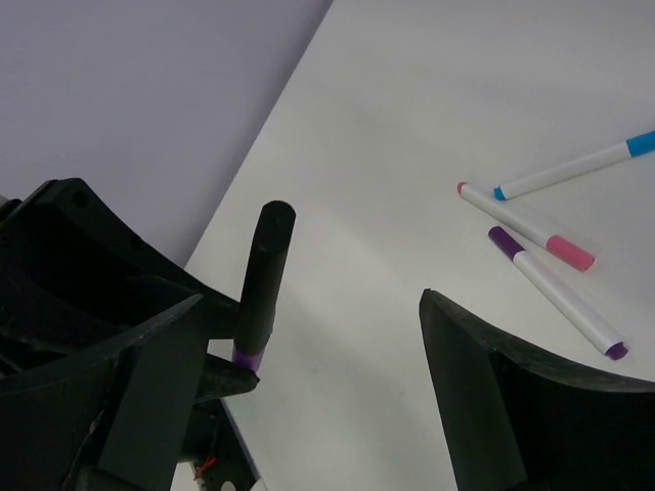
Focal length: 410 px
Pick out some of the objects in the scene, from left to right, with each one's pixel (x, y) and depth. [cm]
pink and white marker: [520, 221], 30.6 cm
purple and white marker: [585, 319], 26.3 cm
blue and white marker: [631, 147], 26.6 cm

